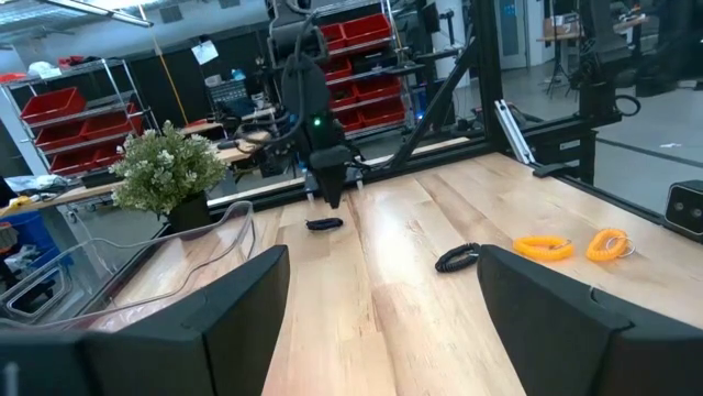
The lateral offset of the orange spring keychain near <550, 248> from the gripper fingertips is 21.7 centimeters to the right.
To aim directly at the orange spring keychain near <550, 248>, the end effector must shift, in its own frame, down.
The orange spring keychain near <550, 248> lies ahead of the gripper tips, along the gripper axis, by 27.3 centimeters.
